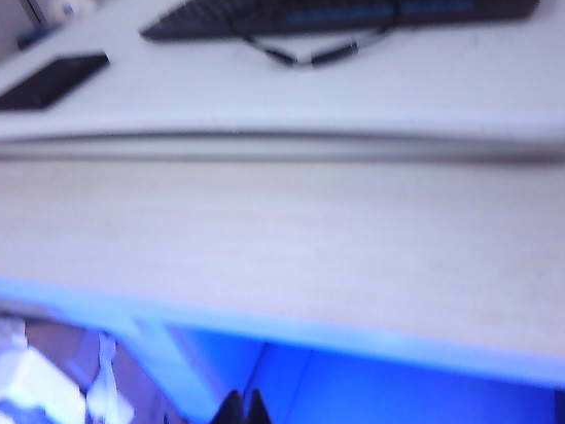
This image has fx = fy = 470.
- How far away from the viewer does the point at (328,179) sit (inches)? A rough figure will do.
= 15
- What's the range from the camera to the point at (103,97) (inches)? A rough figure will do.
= 19
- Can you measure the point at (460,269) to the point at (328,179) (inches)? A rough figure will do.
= 5
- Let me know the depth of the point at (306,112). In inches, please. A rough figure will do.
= 14
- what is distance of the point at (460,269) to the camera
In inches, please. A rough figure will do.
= 11
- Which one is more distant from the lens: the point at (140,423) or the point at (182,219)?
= point at (140,423)
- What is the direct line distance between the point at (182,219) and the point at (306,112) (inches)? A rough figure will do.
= 5
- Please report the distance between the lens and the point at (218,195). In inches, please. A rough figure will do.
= 16
